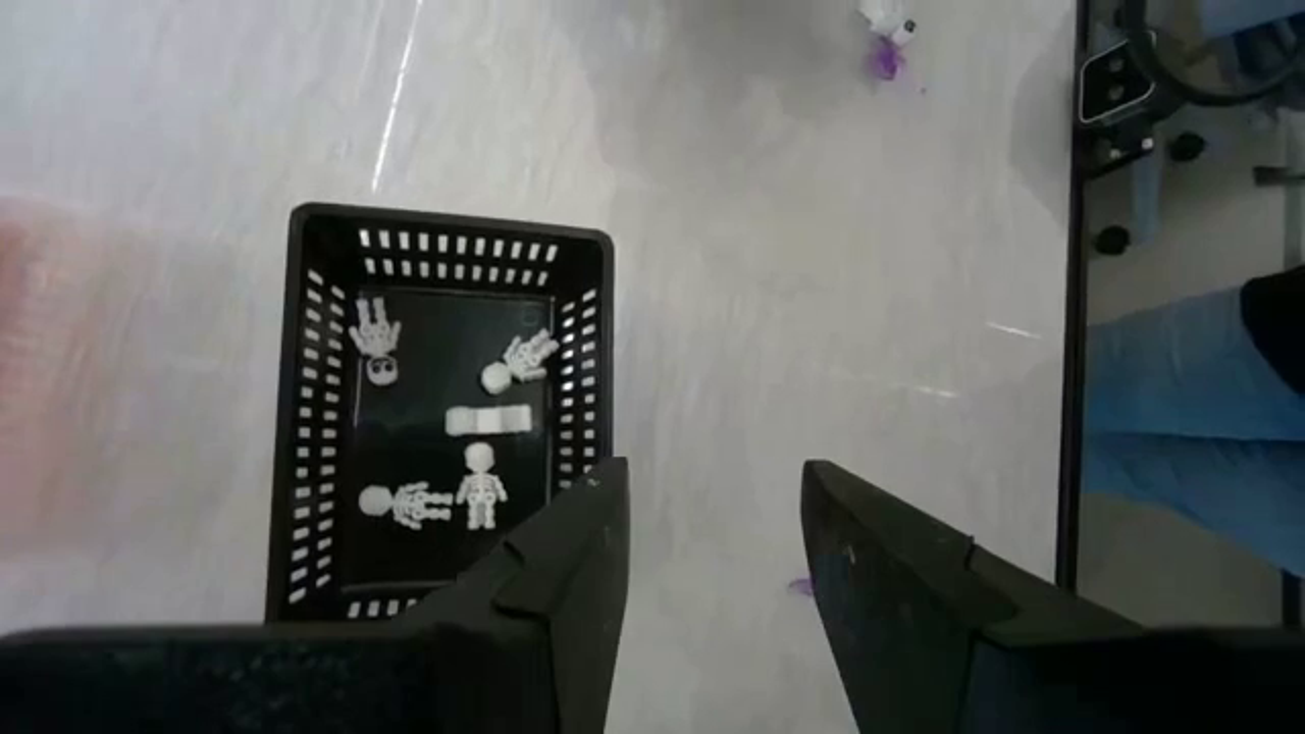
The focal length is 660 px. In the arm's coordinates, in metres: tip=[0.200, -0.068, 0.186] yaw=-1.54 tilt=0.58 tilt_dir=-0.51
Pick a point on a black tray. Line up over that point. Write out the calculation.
Black tray: pixel (441, 416)
Where the gripper would land: (547, 475)
Gap right in the image ≈ -0.044 m
Gap up in the image ≈ 0.024 m
Image right, in the arm's axes = (cos(yaw), sin(yaw)) = (cos(-1.54), sin(-1.54)) = (0.031, -1.000)
Image up, in the arm's axes = (-sin(yaw), cos(yaw)) = (1.000, 0.031)
Move = gap right × image right + gap up × image up = -0.044 × (0.031, -1.000) + 0.024 × (1.000, 0.031) = (0.023, 0.045) m
Goal = tip + move = (0.200, -0.068) + (0.023, 0.045) = (0.223, -0.023) m
Distance to move = √(0.023² + 0.045²) = 0.051 m
Lined up already (within 0.02 m)? 0.051 ≥ 0.02, so no
